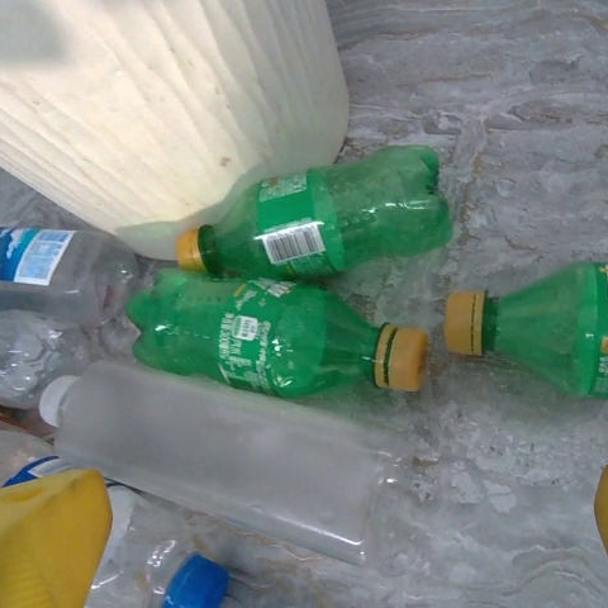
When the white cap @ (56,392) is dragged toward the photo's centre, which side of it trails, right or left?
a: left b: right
a

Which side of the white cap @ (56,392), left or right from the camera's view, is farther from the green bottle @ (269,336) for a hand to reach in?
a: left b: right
a

